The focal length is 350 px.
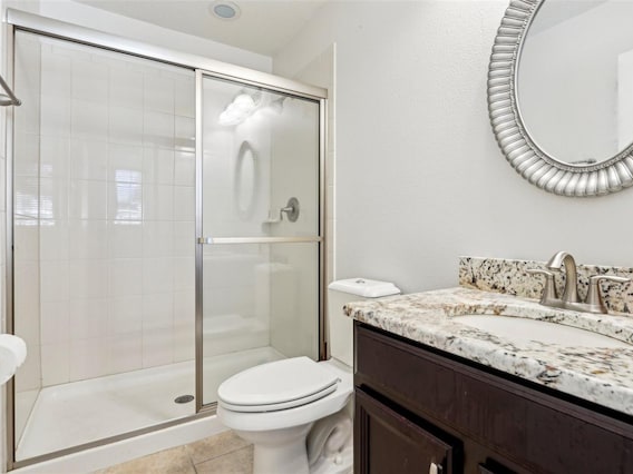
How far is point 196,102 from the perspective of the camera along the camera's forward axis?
178 cm

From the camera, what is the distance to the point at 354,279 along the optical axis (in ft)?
5.42

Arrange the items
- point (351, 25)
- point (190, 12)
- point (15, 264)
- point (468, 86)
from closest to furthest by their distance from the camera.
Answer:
point (468, 86), point (15, 264), point (351, 25), point (190, 12)

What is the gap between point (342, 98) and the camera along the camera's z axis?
6.35 ft

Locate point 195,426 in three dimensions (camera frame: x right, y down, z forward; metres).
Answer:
(-0.59, 0.94, 1.73)

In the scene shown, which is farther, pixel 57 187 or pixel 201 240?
pixel 57 187

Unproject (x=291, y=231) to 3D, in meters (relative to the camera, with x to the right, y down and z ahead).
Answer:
(-0.15, -0.03, 2.10)

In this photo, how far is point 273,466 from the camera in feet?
4.27

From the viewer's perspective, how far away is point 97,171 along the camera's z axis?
2244 mm

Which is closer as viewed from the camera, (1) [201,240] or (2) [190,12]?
(1) [201,240]

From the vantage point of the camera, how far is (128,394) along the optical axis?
2.12 meters

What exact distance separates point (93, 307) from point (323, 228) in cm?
155

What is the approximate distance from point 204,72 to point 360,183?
38.6 inches

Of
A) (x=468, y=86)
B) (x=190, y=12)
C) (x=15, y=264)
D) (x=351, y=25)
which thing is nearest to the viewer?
(x=468, y=86)

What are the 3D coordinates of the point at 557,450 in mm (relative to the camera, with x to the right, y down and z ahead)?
(346, 305, 481)

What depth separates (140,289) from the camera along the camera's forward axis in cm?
238

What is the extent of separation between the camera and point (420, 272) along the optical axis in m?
1.42

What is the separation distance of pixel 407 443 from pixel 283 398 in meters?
0.59

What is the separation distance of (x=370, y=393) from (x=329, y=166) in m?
1.44

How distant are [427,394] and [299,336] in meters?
1.55

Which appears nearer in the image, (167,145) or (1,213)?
(1,213)

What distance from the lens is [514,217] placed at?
108 cm

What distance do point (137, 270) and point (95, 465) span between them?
45.6 inches
